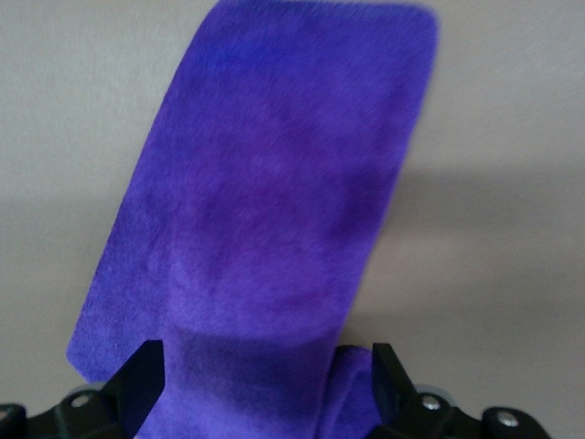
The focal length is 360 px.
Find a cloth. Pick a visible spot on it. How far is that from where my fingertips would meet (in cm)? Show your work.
Where the fingertips would meet: pixel (271, 349), depth ≈ 16.4 cm
Cloth: pixel (240, 241), depth ≈ 15.4 cm
Ahead = object depth - fingertip depth = 15.4 - 16.4 = -1.0 cm
Right of the fingertips ≈ -1.3 cm
Down from the fingertips ≈ -5.1 cm
Total distance = sqrt(ahead^2 + right^2 + down^2) = sqrt((-1.0)^2 + (-1.3)^2 + (-5.1)^2) = 5.4 cm
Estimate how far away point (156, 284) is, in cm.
16.3
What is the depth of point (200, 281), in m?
0.153
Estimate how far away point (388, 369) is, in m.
0.123
